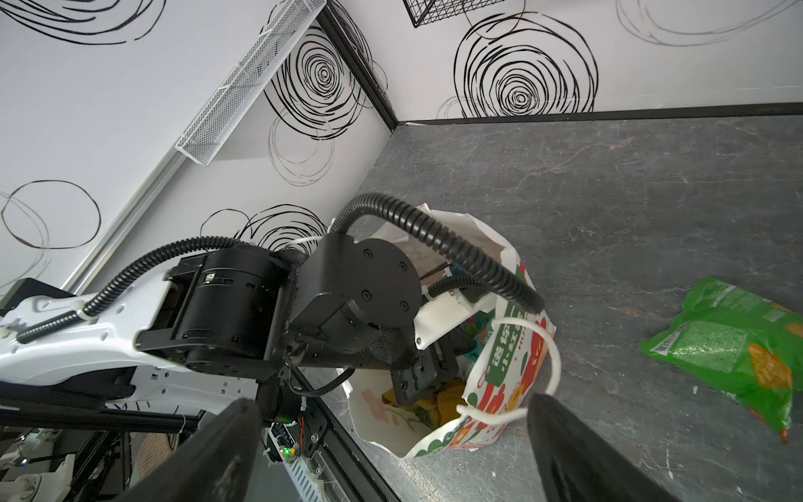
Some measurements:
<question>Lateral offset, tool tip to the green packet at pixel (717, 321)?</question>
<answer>33.4 cm right</answer>
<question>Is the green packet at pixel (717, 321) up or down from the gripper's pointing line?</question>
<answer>down</answer>
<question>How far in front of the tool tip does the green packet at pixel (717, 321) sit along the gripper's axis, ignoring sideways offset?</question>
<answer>roughly 16.9 cm</answer>
